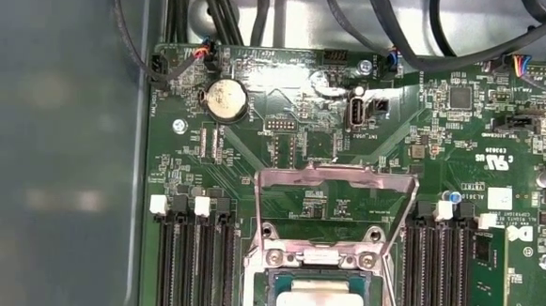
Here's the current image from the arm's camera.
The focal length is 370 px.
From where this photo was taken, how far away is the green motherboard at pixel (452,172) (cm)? 19.5 cm, roughly.
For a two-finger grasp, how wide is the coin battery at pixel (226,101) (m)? Around 0.022 m, I'd say.
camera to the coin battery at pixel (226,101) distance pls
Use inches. The camera is 7.3 in from the coin battery at pixel (226,101).
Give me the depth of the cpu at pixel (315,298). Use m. Looks like 0.181 m.
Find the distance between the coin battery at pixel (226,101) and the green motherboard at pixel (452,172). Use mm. About 122 mm apart.
